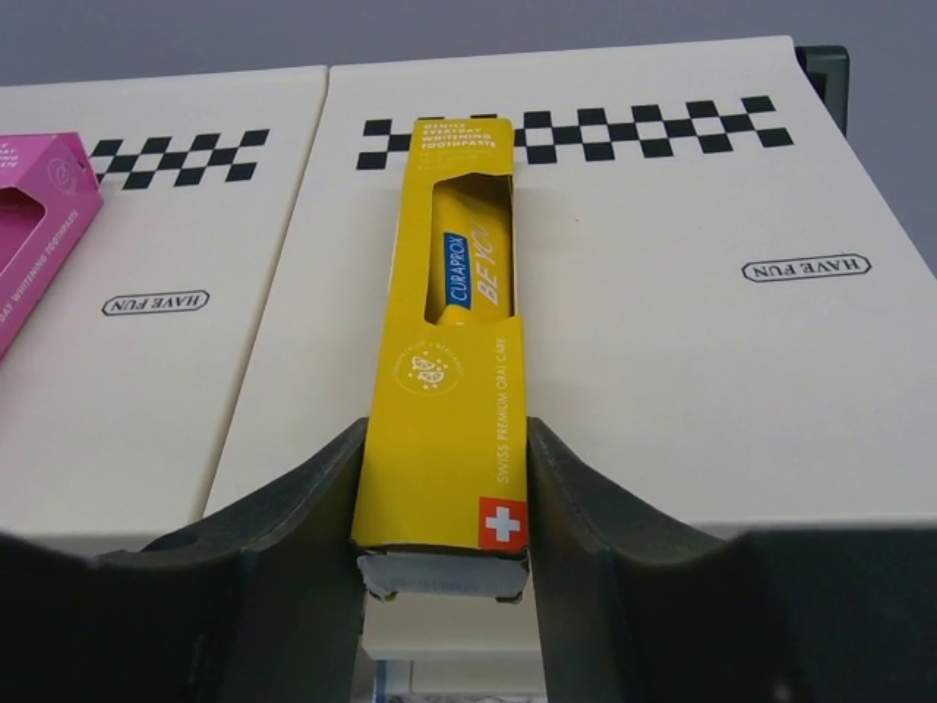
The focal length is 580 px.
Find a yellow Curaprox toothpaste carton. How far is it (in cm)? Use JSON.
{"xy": [441, 513], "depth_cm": 11.6}
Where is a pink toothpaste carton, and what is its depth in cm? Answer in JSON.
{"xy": [50, 198], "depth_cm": 21.9}
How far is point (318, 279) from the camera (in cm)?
20.8
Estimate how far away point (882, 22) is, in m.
0.32
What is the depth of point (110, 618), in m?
0.04
